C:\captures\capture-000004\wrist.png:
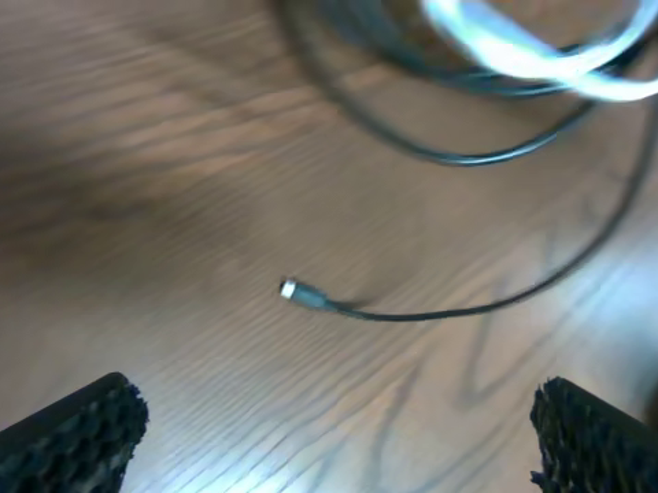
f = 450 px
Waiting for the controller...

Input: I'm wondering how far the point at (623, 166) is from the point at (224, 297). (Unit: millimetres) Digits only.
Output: 451
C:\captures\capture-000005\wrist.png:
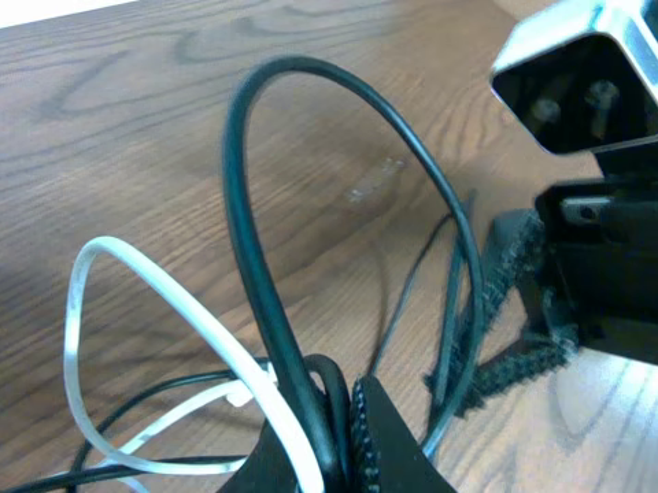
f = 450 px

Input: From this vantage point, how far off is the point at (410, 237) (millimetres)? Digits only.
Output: 393
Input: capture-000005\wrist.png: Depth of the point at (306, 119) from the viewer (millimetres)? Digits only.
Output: 434
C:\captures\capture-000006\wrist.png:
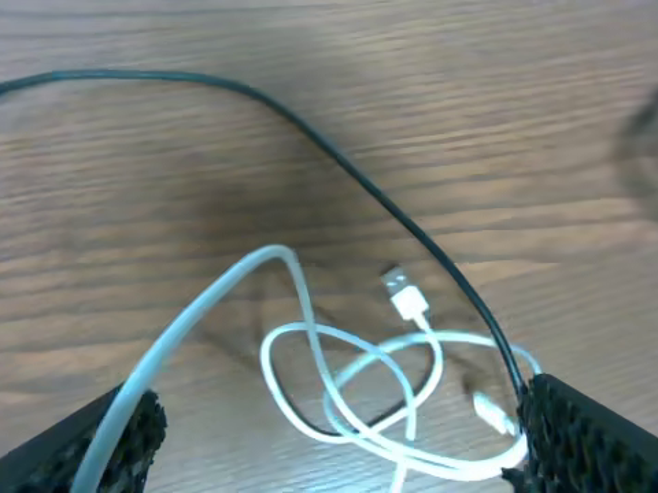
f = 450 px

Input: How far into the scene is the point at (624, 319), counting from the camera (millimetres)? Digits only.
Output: 241
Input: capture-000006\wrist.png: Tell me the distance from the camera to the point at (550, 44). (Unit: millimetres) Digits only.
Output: 283
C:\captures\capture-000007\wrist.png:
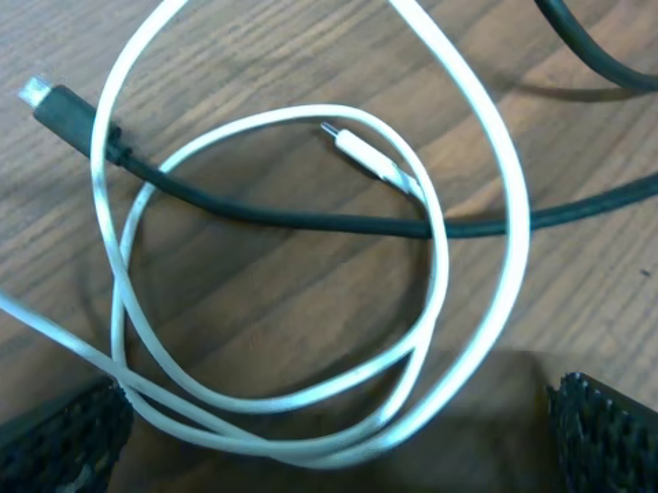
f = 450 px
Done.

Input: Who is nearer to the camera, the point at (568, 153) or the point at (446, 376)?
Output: point at (446, 376)
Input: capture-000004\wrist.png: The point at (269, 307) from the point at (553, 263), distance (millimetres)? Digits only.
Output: 263
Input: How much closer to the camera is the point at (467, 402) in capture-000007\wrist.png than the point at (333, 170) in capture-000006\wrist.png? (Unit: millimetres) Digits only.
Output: 149
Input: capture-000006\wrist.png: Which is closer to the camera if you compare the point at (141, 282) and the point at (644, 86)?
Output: point at (141, 282)
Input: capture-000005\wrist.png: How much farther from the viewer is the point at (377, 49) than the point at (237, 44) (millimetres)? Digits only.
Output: 79
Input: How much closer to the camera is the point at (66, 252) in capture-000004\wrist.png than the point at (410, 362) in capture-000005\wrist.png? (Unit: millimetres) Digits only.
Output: 94
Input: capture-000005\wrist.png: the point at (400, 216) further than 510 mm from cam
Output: Nope
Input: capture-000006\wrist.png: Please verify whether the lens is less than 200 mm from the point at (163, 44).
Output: Nope
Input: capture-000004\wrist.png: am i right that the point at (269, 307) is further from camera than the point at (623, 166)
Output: Nope
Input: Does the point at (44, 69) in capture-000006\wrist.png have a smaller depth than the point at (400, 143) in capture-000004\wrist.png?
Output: Yep
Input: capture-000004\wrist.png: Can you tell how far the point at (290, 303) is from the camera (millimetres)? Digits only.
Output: 279
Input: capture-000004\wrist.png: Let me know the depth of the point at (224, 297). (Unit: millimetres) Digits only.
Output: 263
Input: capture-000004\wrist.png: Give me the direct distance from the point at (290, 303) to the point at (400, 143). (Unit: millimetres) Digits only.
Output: 158
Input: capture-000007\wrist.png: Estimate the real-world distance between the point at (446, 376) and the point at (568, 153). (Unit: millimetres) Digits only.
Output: 74
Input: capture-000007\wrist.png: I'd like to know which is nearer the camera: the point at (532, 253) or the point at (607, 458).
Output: point at (607, 458)
